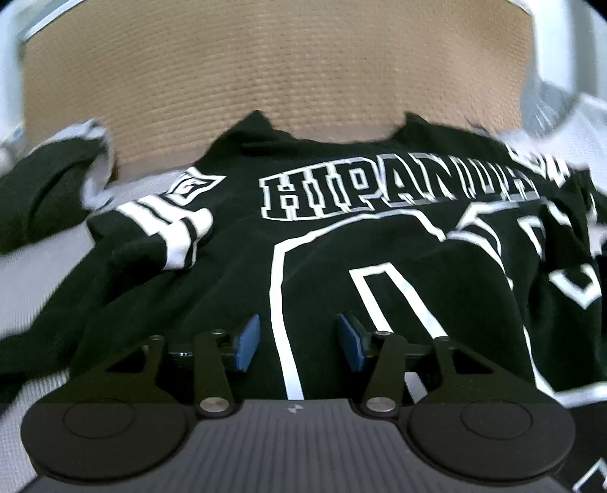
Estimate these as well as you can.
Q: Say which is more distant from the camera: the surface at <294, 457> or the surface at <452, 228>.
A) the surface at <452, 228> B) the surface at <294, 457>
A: A
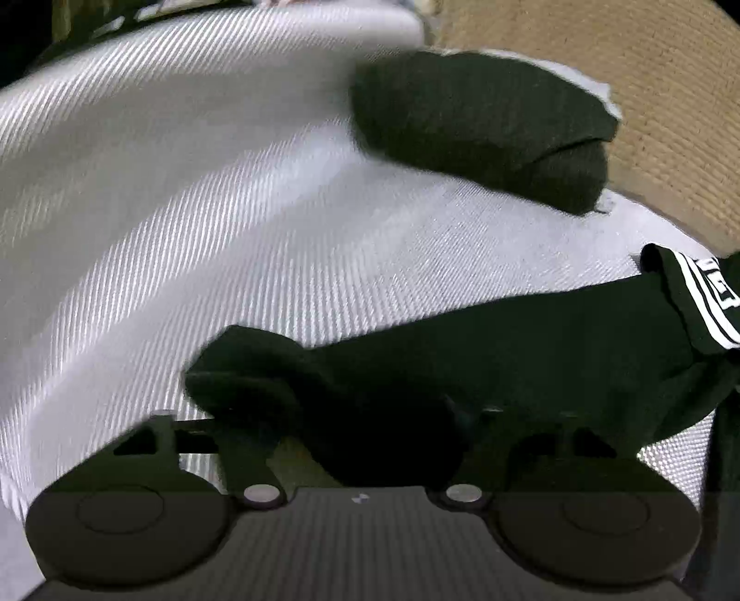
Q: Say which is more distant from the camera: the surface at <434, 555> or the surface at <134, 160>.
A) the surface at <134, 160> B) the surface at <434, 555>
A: A
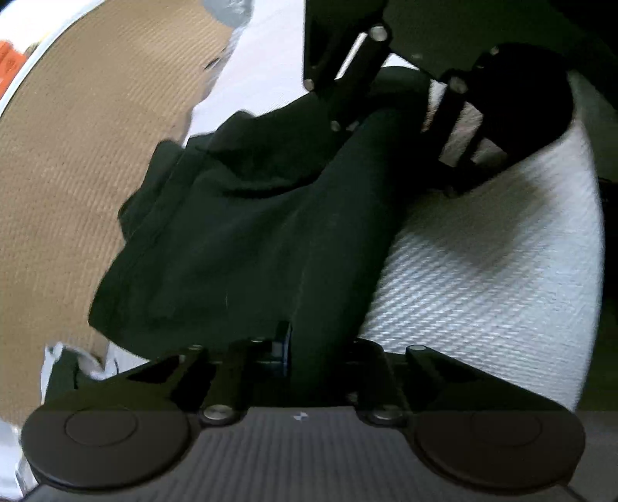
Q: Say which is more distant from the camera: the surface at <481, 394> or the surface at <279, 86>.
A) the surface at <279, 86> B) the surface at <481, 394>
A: A
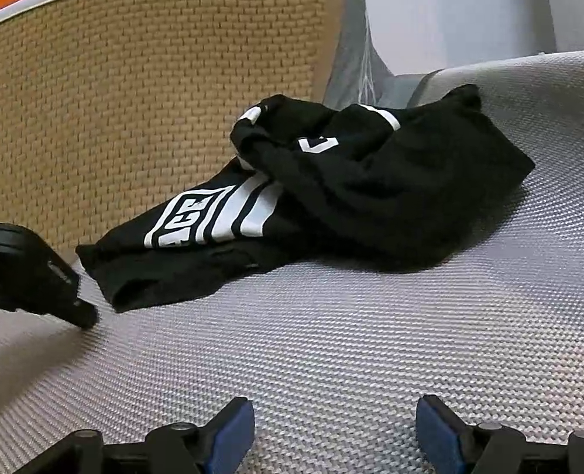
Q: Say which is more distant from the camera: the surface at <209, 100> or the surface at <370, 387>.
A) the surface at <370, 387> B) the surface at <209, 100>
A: B
